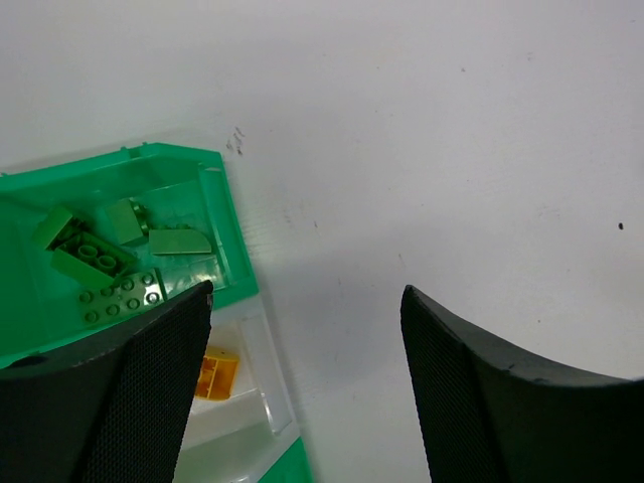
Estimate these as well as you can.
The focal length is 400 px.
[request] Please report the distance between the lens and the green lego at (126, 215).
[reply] 30.1 cm
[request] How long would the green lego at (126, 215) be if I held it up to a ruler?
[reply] 3.5 cm
